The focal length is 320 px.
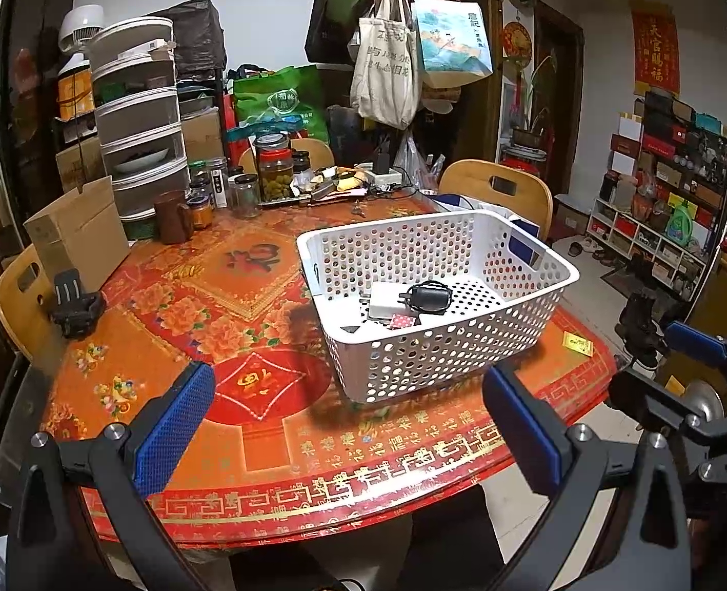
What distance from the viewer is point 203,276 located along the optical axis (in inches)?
21.67

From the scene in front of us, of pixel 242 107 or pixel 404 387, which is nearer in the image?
pixel 404 387

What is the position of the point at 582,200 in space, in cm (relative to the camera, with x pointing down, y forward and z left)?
(-90.6, 254.9, -224.8)

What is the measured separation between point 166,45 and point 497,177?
3.258 feet

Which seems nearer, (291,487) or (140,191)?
(291,487)

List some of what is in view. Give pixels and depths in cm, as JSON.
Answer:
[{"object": "round table", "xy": [275, 461], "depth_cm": 28.3}, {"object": "wooden chair", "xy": [497, 195], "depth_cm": 87.9}, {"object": "brown mug", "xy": [170, 216], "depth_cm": 62.2}, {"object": "cardboard box", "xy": [79, 233], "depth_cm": 42.5}]

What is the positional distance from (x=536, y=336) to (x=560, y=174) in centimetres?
320.9

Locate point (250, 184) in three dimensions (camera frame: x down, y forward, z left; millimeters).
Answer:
(-272, 717, 280)

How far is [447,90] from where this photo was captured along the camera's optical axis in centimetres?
94.7

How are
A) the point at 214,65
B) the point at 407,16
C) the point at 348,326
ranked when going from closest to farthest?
the point at 348,326
the point at 407,16
the point at 214,65

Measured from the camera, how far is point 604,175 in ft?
7.344

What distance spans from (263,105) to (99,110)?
0.756 metres

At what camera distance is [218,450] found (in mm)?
286

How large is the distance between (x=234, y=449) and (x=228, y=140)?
3.975ft

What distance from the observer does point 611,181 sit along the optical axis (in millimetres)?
2013

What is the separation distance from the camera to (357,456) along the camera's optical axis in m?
0.293

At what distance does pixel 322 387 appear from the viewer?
0.364 meters

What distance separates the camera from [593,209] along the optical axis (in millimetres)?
2219
